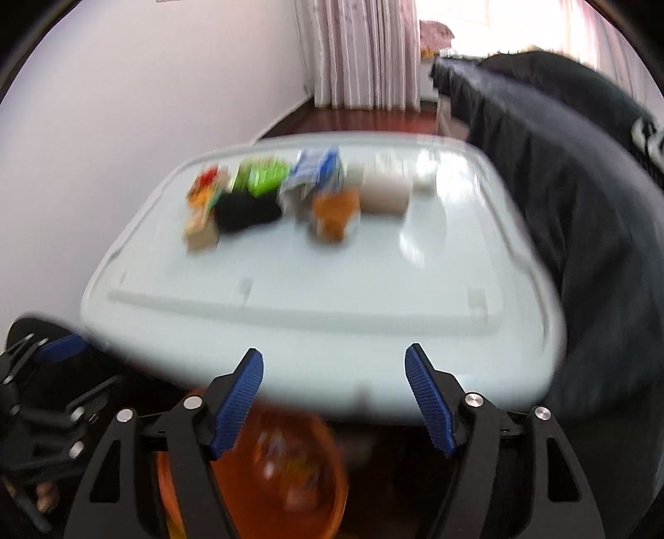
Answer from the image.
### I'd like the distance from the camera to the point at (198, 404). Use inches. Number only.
2.6

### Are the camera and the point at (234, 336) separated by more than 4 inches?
Yes.

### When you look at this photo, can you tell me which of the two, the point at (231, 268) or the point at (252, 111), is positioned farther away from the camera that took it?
point at (252, 111)

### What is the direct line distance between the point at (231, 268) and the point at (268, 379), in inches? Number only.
5.3

